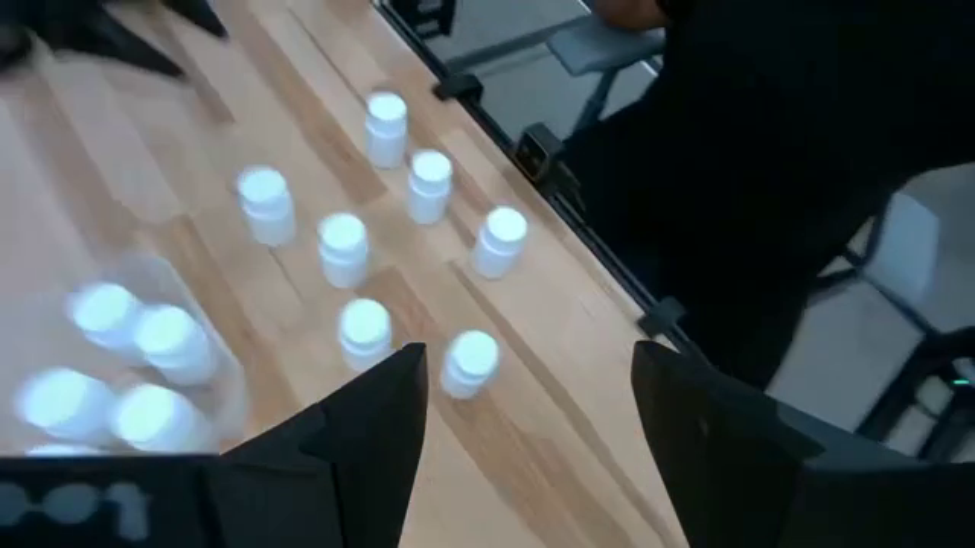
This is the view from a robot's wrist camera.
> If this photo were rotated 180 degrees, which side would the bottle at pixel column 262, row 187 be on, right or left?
Right.
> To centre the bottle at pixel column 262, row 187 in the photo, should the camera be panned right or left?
Left.
